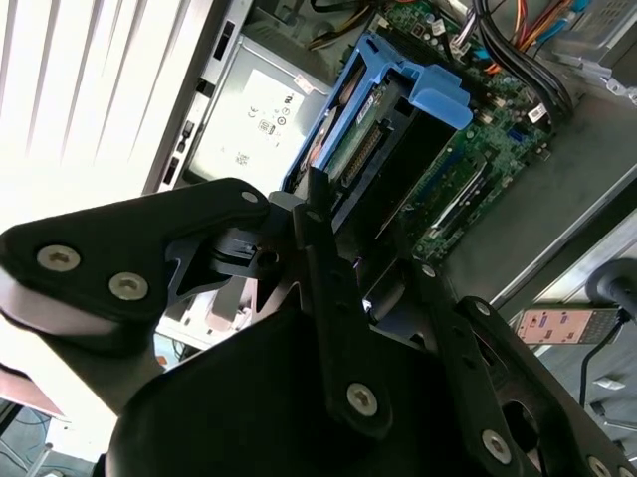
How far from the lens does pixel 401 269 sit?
0.127 meters

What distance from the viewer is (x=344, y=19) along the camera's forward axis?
396 millimetres

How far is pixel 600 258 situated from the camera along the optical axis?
0.547 meters

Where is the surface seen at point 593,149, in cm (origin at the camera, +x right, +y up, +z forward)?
(27.0, 8.5, 38.0)

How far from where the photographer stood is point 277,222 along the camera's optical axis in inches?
4.55

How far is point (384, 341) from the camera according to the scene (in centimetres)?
8.9

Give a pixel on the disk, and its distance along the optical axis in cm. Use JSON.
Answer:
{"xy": [383, 150], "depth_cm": 12.9}

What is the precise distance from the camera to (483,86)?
41.6cm

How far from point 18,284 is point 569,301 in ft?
2.247

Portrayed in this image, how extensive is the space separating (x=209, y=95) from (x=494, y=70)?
0.272 meters

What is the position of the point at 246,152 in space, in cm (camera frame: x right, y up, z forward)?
(-5.8, 6.9, 32.3)

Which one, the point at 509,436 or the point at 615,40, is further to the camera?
the point at 615,40

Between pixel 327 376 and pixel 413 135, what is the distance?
0.281 ft

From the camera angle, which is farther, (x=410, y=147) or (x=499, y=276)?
(x=499, y=276)

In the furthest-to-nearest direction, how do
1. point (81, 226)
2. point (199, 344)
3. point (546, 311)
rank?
point (199, 344) > point (546, 311) > point (81, 226)

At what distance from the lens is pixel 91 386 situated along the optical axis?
0.062m

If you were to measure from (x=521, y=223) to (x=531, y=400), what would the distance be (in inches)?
14.67

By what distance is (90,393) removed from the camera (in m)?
0.062
